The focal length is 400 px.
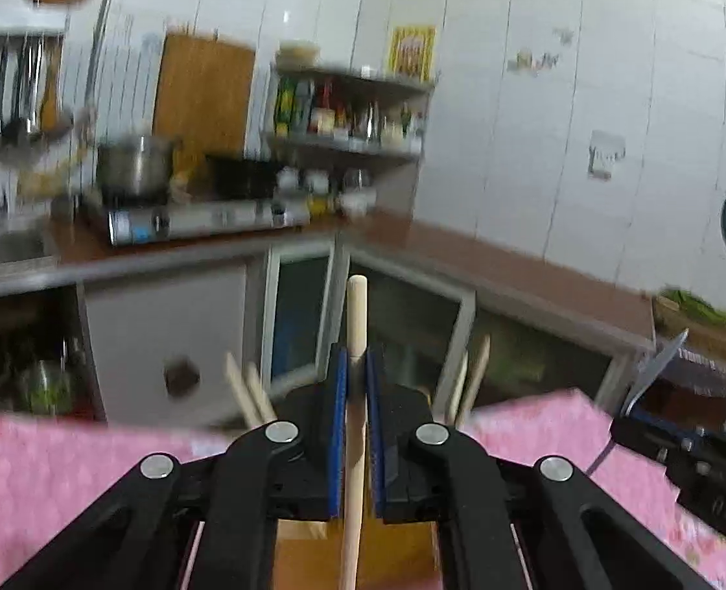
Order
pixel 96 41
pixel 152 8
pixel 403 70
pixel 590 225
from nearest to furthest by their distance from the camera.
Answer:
pixel 96 41
pixel 152 8
pixel 590 225
pixel 403 70

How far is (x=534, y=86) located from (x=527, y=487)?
1.724m

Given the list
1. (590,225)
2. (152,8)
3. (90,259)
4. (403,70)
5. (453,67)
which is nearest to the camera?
(90,259)

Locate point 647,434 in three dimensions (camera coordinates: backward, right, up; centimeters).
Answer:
(-15.8, 14.4, -7.5)

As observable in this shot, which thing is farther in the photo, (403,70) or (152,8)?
(403,70)

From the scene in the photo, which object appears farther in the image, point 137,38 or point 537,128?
point 537,128

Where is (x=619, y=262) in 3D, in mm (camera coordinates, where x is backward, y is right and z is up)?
(-1344, 1010, 104)

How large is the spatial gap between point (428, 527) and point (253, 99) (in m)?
1.737

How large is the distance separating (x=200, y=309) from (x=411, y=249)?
2.354ft

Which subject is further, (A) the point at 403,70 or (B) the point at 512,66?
(A) the point at 403,70

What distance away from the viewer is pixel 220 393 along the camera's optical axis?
135.0 centimetres

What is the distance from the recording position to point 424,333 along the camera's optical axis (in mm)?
1317

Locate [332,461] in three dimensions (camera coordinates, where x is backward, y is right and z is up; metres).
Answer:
(-0.076, -0.006, -0.034)

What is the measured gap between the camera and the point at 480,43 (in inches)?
57.80

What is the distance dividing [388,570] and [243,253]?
1078 millimetres

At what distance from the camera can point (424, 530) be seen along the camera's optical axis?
0.243 meters

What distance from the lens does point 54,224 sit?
97.0cm

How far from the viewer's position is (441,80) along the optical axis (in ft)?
5.353

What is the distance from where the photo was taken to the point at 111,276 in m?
0.864

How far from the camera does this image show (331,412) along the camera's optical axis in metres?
0.091

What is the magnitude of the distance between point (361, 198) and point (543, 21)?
1.167m

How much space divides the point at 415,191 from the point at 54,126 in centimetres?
155.2

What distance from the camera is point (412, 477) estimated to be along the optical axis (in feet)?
0.246
